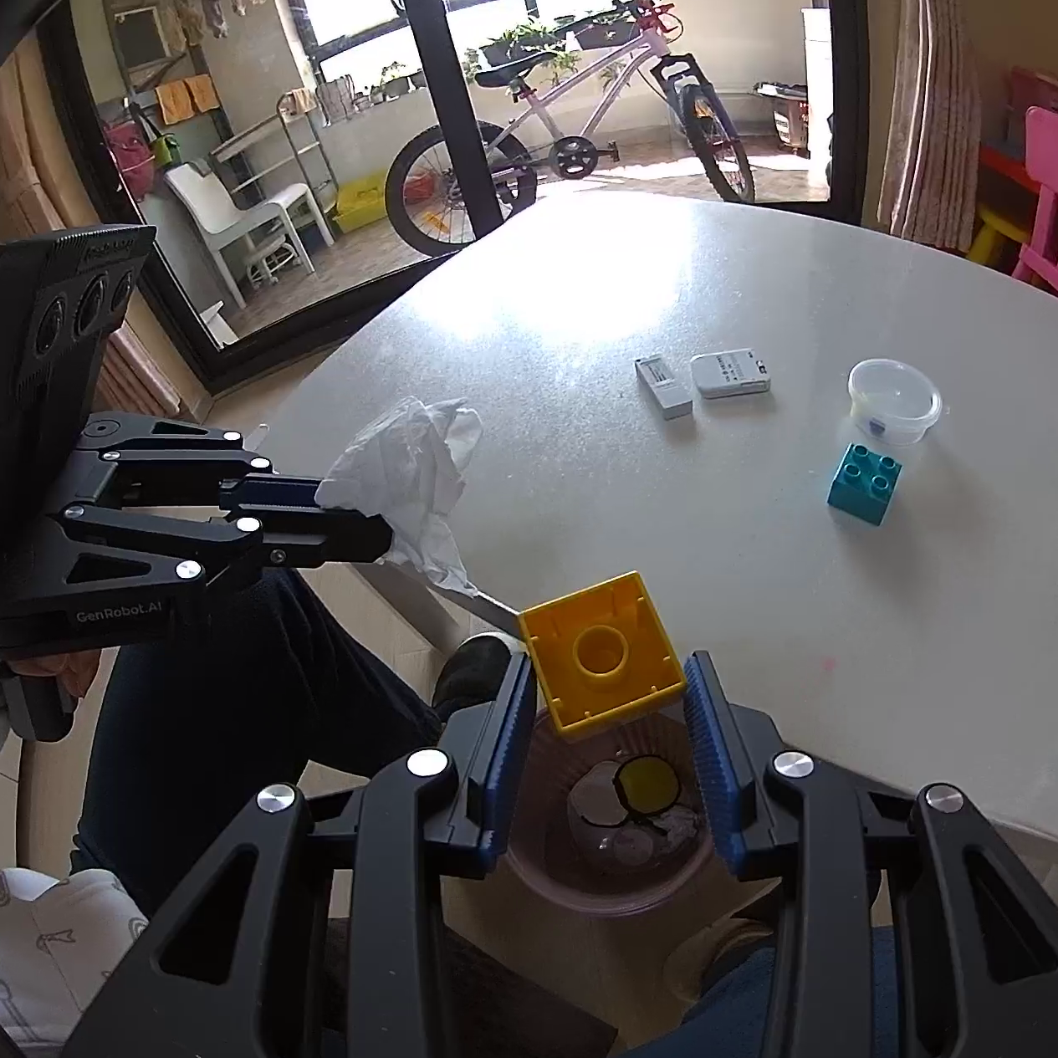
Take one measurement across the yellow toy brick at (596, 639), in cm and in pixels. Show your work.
Real size ≈ 3.3 cm
Edges: (579, 591), (625, 721)
Size in the image = √((625 − 579)² + (721 − 591)²) = 138 px
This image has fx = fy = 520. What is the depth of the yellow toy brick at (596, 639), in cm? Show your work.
Distance = focal length × real size / size in the image = 520 × 3.3 / 138 = 12.4 cm
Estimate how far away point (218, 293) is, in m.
1.726
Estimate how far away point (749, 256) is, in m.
0.419
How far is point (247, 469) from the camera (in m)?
0.149
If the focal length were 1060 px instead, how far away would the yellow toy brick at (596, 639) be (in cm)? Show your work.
Distance = focal length × real size / size in the image = 1060 × 3.3 / 138 = 25.3 cm
